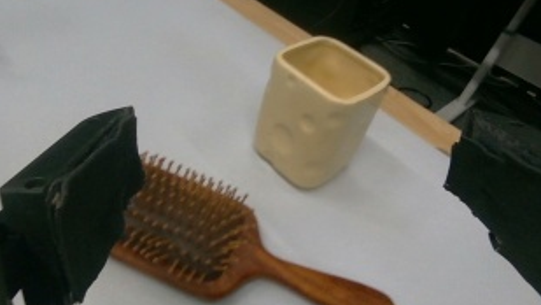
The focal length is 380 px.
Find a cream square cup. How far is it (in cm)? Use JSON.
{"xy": [326, 97], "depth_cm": 28.7}
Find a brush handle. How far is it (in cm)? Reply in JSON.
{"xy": [345, 297], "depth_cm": 26.8}
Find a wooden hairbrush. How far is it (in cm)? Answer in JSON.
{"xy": [191, 242], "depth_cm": 26.5}
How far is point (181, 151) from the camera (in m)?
0.364
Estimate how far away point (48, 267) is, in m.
0.064
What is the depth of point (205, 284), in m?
0.257
